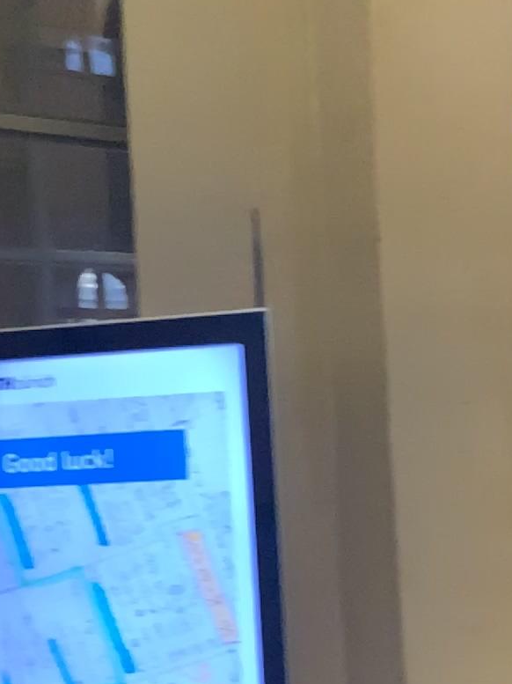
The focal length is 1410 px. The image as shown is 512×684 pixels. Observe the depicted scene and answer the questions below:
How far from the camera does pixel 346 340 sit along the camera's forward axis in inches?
130

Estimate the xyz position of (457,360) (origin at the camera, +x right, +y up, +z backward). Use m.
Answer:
(0.50, -0.05, -3.48)

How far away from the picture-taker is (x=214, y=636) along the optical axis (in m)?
2.84

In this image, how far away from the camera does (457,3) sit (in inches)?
134

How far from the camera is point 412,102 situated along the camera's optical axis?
11.0ft

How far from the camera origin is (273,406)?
10.8 feet

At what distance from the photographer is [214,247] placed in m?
3.49

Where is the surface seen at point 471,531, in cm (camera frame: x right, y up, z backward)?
(53, -47, -344)

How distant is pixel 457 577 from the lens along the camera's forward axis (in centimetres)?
340

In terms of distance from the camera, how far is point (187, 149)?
3514mm

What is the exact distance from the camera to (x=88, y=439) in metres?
2.93

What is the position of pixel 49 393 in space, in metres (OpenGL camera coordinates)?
(-0.43, -0.11, -2.94)
